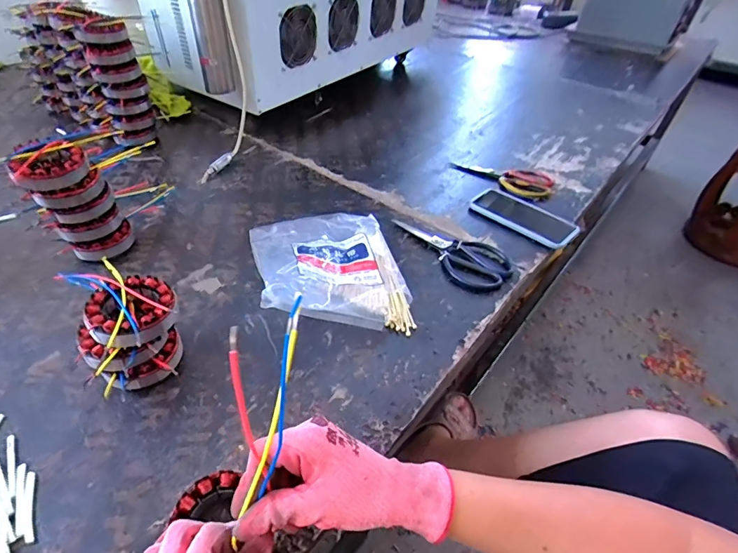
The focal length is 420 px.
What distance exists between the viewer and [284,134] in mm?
924

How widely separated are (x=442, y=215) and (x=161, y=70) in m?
0.779

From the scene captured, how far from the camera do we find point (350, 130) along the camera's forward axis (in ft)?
3.179

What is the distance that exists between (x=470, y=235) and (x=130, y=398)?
0.529 meters

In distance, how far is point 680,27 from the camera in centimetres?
127.2

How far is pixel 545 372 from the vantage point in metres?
1.174

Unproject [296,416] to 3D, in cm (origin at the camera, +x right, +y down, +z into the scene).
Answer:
(-7.8, 15.0, 44.0)

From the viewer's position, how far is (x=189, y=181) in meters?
0.755

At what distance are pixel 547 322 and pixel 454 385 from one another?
412 millimetres

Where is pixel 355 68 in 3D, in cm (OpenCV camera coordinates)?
(-3.8, -54.2, 108.6)

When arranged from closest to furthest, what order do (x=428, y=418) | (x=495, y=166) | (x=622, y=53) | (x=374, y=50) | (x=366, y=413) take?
(x=366, y=413), (x=428, y=418), (x=495, y=166), (x=374, y=50), (x=622, y=53)

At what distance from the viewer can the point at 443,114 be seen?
43.56 inches

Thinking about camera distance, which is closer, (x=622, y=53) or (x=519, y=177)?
(x=519, y=177)

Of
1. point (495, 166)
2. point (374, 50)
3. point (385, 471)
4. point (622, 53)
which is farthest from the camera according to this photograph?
point (622, 53)

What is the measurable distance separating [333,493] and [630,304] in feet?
4.448

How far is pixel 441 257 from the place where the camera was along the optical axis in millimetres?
638

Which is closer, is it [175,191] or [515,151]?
[175,191]

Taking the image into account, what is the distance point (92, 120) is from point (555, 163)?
3.172 feet

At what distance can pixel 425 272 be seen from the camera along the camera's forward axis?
62.1cm

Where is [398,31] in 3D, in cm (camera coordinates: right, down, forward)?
(7.8, -67.7, 116.6)

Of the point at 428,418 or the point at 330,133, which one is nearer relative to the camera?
the point at 428,418

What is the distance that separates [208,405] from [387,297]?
10.09 inches

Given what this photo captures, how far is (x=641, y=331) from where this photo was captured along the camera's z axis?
4.226 feet
